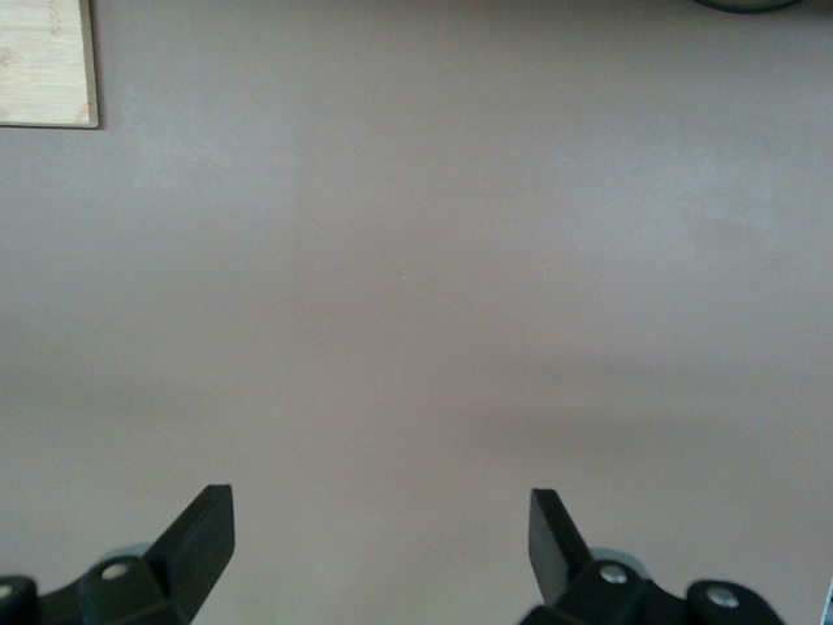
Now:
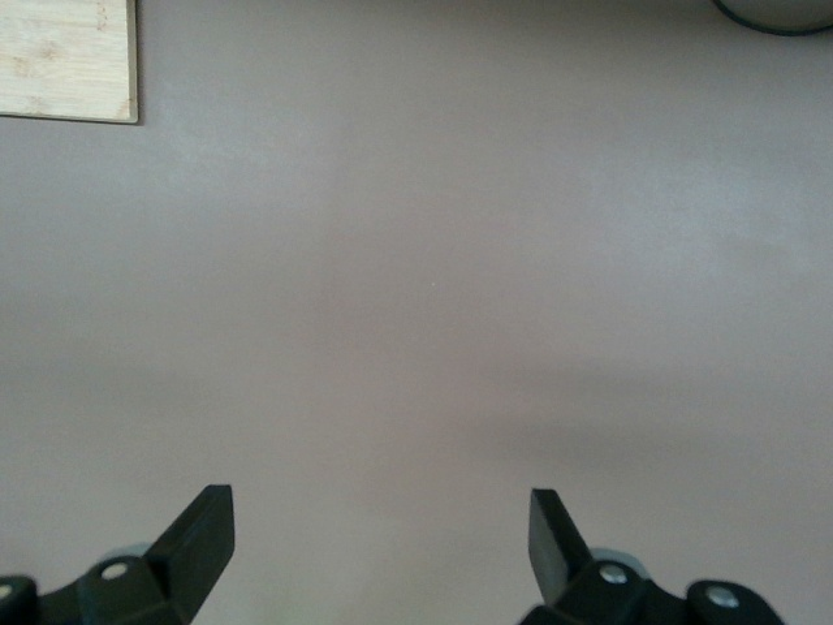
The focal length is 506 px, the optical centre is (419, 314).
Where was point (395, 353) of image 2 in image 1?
[370, 348]
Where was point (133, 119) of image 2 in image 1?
[93, 123]
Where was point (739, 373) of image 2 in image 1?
[716, 353]
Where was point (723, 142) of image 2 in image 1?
[688, 123]
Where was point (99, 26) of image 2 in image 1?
[53, 30]
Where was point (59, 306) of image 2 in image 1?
[28, 316]
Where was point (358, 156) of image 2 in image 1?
[323, 152]
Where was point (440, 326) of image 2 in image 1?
[414, 319]
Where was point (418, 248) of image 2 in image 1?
[388, 241]
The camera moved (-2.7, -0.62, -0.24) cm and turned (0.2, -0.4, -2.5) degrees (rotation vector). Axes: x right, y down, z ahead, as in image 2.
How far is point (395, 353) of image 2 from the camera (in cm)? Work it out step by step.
Match in image 1: (370, 348)
Lens distortion: small
With the camera's turn undone = (370, 348) rotated by (-0.2, 0.4, 2.5) degrees = (372, 348)
Disparity in x = 372 - 395 = -23 px
Pixels from centre = 372 - 419 = -47 px
Depth = (focal length * move right - pixels from centre * move ahead) / disparity = (506 * (-2.7) - (-47) * (-0.24)) / (-23) = (-1366.2 - 11.28) / (-23) = -1377.48 / (-23) = 59.9 cm
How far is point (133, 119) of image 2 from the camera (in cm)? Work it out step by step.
Match in image 1: (93, 123)
Lens distortion: small
With the camera's turn undone = (93, 123) rotated by (-0.2, 0.4, 2.5) degrees = (107, 112)
Disparity in x = 107 - 133 = -26 px
Pixels from centre = 107 - 419 = -312 px
Depth = (focal length * move right - pixels from centre * move ahead) / disparity = (506 * (-2.7) - (-312) * (-0.24)) / (-26) = (-1366.2 - 74.88) / (-26) = -1441.08 / (-26) = 55.4 cm
